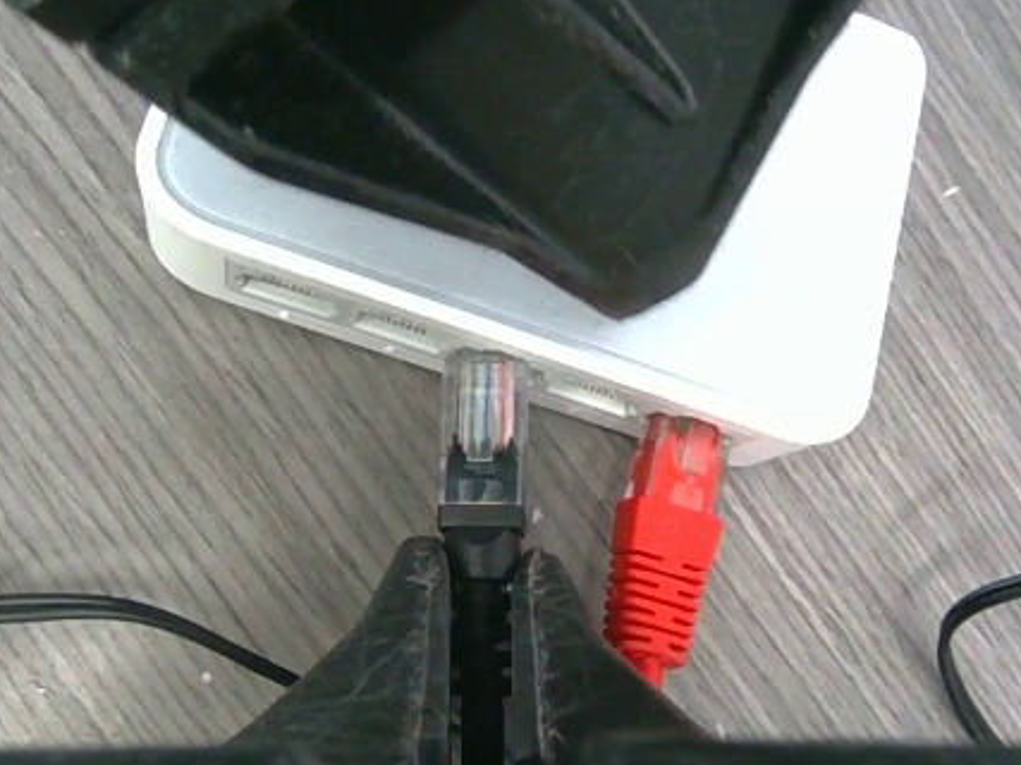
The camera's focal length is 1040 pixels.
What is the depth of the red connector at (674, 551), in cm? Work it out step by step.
Actual size ≈ 1.4 cm
Opposite edges: (613, 536), (710, 561)
Size in pixels = √((710 − 613)² + (561 − 536)²) = 100 px
Depth = focal length × actual size / size in pixels = 1040 × 1.4 / 100 = 14.6 cm
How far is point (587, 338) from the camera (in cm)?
13.5
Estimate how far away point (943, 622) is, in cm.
17.3
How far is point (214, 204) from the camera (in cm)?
12.4
